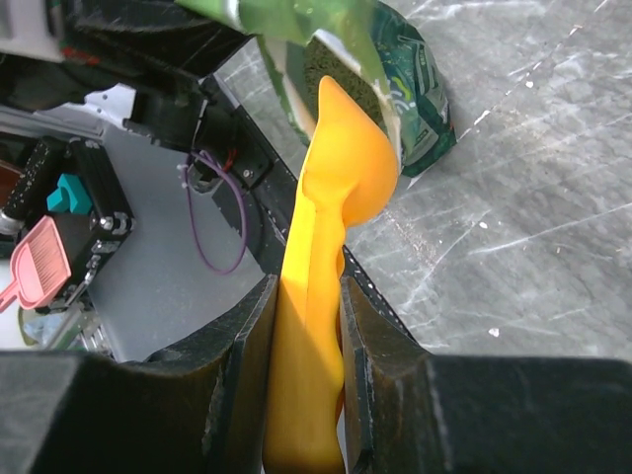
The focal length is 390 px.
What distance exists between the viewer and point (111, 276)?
0.725m

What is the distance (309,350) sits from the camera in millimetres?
115

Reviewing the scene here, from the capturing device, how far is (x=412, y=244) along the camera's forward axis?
1.410 ft

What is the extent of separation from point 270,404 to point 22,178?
0.820 meters

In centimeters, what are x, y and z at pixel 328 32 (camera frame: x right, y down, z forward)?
(0.3, -13.0, 24.7)

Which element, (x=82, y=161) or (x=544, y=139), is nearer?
(x=544, y=139)

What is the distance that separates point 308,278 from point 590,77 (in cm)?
36.3

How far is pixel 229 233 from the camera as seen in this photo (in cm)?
57.0

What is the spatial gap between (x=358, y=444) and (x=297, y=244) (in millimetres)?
89

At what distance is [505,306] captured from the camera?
1.240ft

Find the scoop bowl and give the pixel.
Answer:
(347, 167)

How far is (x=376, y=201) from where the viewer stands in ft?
0.622

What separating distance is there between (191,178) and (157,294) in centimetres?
20.7

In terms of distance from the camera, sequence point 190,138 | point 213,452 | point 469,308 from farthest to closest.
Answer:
point 190,138 → point 469,308 → point 213,452

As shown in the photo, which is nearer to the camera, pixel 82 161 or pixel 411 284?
pixel 411 284

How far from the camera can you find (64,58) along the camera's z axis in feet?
0.718

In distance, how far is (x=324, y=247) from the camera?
0.479 ft

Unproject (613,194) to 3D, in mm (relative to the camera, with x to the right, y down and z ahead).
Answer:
(254, -36, 336)
